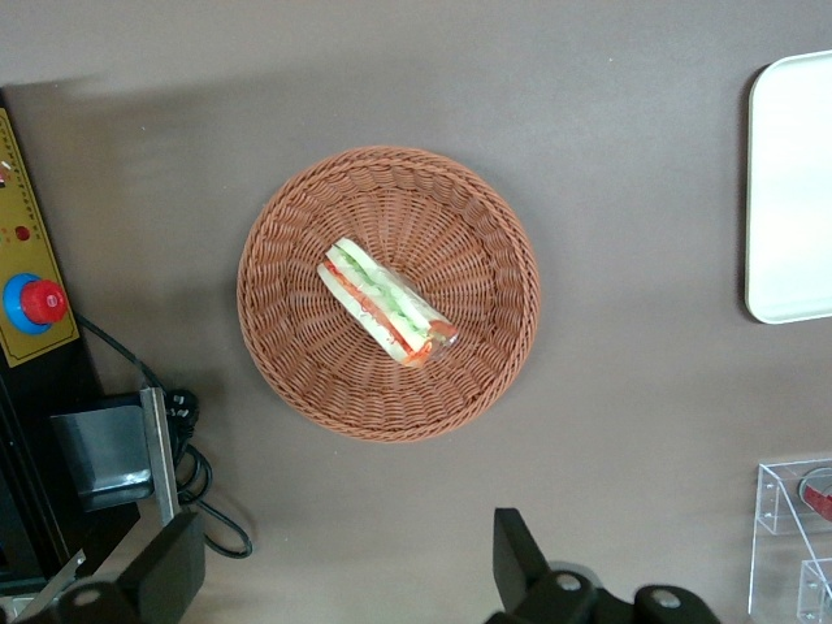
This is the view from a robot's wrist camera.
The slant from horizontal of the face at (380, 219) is 2 degrees.
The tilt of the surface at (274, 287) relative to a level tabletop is 56 degrees.
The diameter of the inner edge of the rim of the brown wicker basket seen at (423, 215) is 0.273 m.
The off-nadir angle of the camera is 13 degrees.
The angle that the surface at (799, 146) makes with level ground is 0 degrees.
